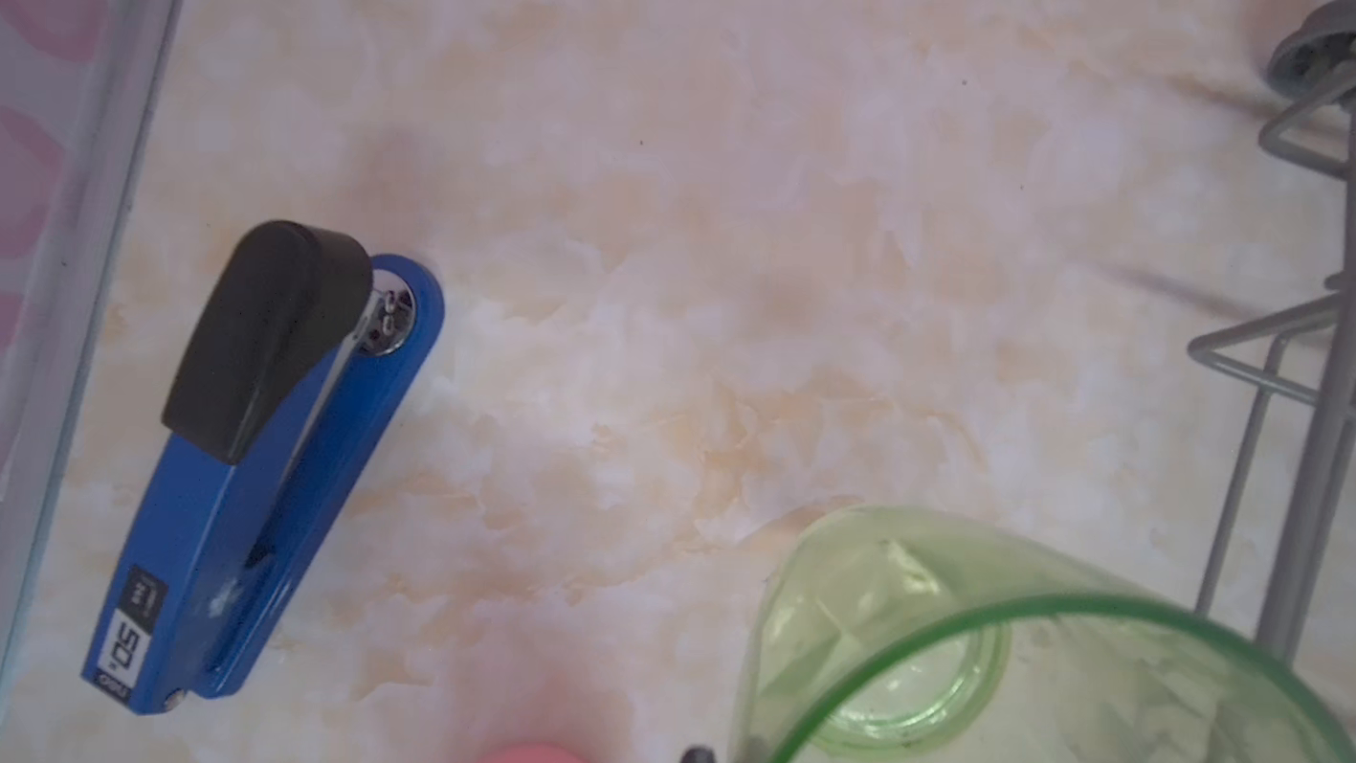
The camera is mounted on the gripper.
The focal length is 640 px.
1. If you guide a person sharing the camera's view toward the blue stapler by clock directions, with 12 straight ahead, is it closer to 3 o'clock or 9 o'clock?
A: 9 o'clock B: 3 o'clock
A
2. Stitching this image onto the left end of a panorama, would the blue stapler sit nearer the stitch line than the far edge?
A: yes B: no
B
